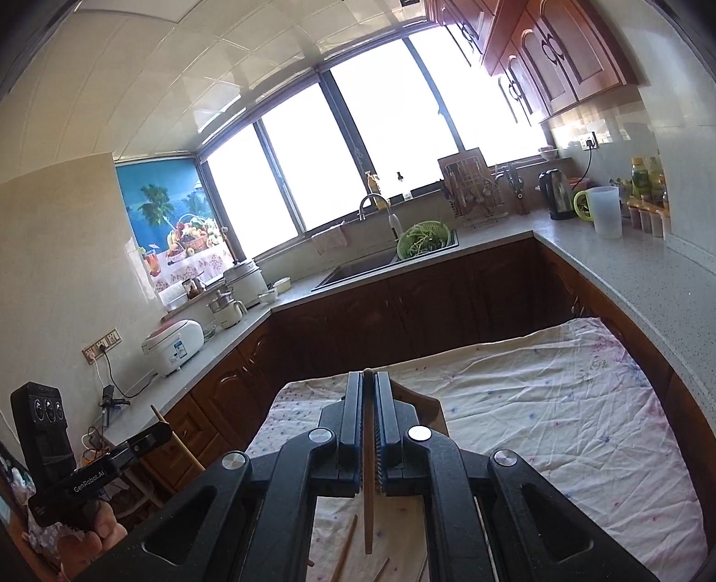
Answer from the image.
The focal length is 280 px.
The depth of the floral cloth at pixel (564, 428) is 0.9 feet.
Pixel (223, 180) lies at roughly 7.1 feet from the camera.
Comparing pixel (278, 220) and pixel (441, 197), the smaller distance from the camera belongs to pixel (441, 197).
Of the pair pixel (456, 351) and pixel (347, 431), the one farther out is pixel (456, 351).
